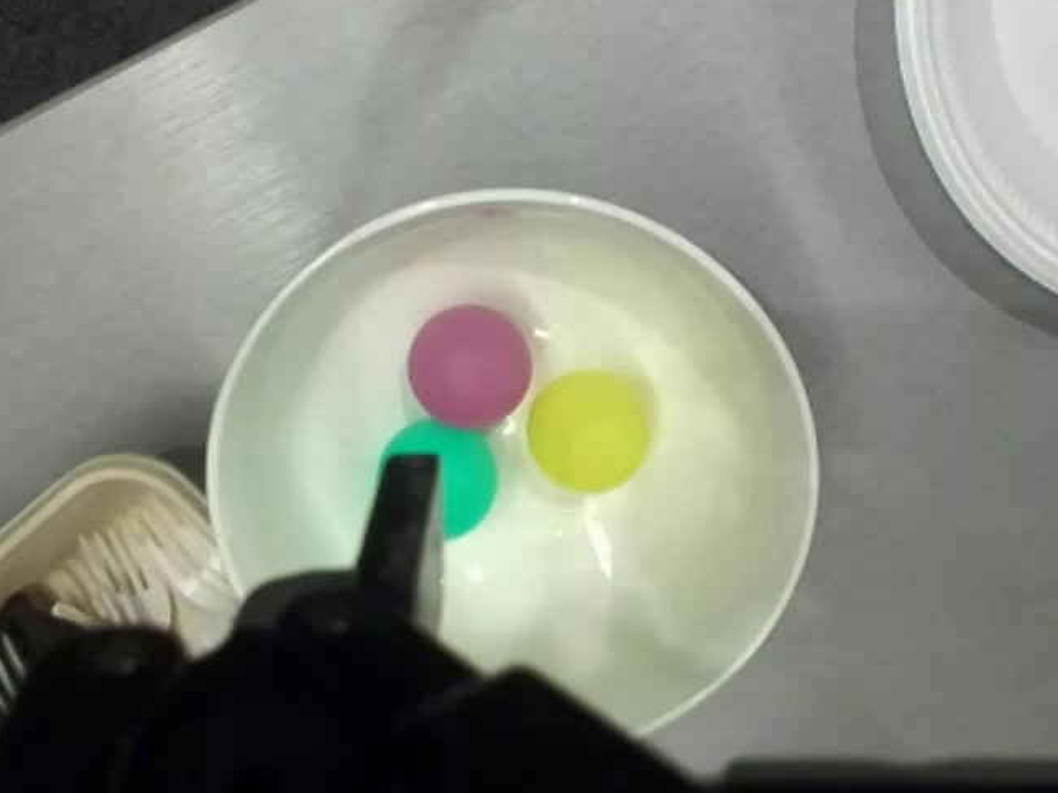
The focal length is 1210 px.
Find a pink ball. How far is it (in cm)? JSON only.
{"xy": [467, 363], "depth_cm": 37.1}
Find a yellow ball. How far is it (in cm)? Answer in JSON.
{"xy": [584, 412], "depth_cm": 38.3}
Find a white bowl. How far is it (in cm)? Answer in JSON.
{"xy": [621, 588], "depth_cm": 41.3}
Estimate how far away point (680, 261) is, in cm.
34.0
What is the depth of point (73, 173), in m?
0.401
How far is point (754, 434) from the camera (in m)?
0.379
